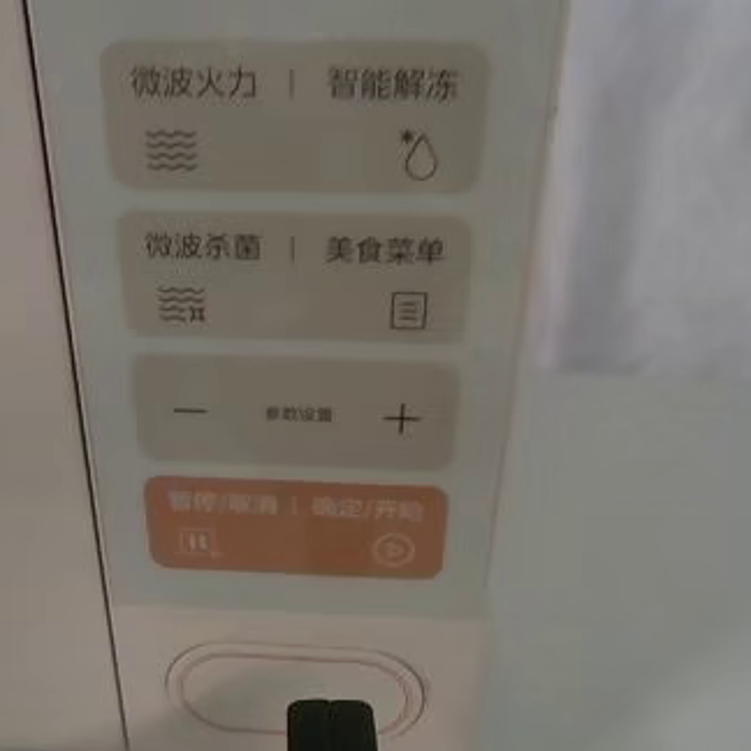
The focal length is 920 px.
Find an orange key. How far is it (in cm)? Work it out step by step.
Position in the image: (297, 525)
Edge pixels: (148, 522), (446, 534)
Apparent size = √((446 − 148)² + (534 − 522)²) = 298 px
Actual size ≈ 5.8 cm
Depth = focal length × actual size / apparent size = 920 × 5.8 / 298 = 17.9 cm
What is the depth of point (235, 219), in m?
0.15
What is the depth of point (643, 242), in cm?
45.5
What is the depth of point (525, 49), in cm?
13.1
